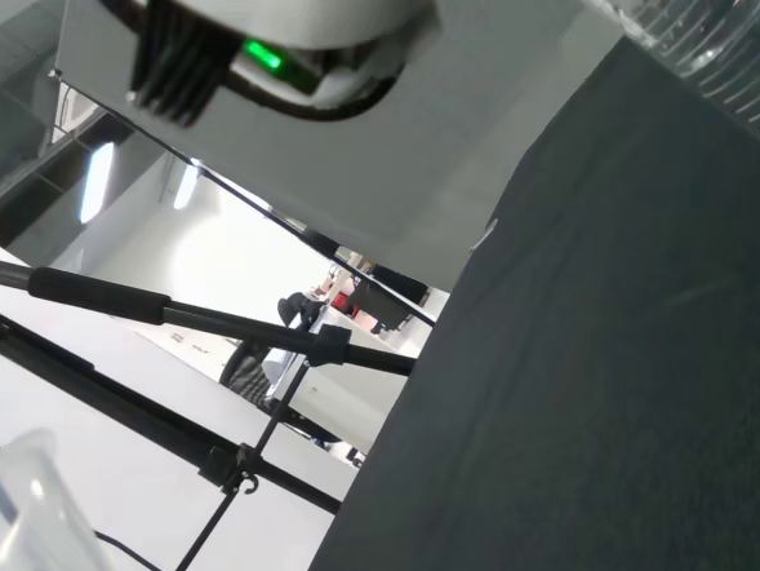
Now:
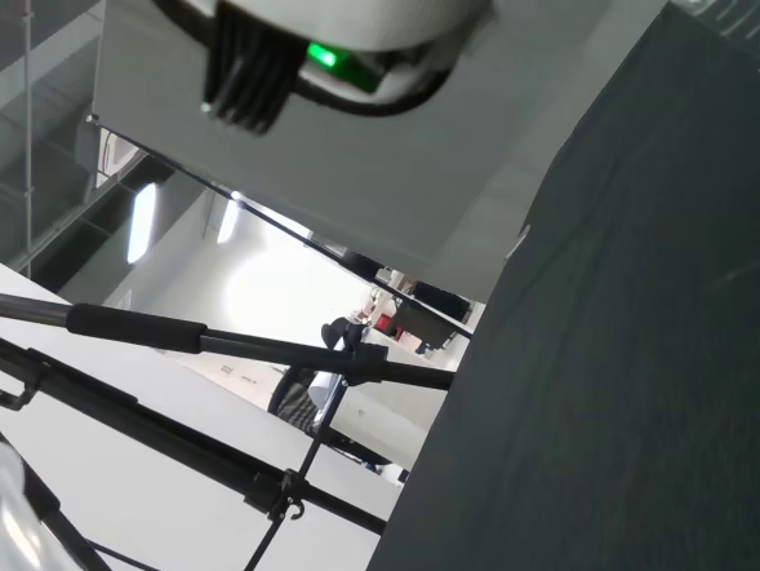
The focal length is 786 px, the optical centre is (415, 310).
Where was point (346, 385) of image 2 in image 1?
[308, 365]
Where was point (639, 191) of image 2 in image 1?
[607, 200]
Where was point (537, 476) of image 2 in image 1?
[496, 467]
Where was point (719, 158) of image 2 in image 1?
[685, 178]
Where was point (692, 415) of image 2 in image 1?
[646, 421]
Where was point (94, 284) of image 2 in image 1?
[45, 242]
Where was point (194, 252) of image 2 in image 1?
[150, 216]
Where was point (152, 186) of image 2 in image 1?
[110, 145]
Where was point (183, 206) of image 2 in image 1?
[141, 167]
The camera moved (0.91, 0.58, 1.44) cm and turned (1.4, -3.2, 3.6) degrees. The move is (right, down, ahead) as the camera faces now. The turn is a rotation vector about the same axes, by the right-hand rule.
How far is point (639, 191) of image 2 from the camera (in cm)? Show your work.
Same point in image 1: (607, 200)
Lens distortion: small
With the camera's turn undone = (607, 200) rotated by (-1.4, 3.2, -3.6) degrees = (647, 205)
Parallax in y = 205 - 191 = 14 px
Pixels from centre = 205 - 310 = -105 px
Depth = (focal length · move down - pixels from centre · move ahead) / parallax = (786 · 0.58 - (-105) · 1.44) / 14 = (455.88 - (-151.2)) / 14 = 607.08 / 14 = 43.4 cm
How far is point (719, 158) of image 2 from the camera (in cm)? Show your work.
Same point in image 1: (685, 178)
Lens distortion: small
With the camera's turn undone = (685, 178) rotated by (-1.4, 3.2, -3.6) degrees = (725, 177)
Parallax in y = 177 - 158 = 19 px
Pixels from centre = 177 - 310 = -133 px
Depth = (focal length · move down - pixels from centre · move ahead) / parallax = (786 · 0.58 - (-133) · 1.44) / 19 = (455.88 - (-191.52)) / 19 = 647.4 / 19 = 34.1 cm
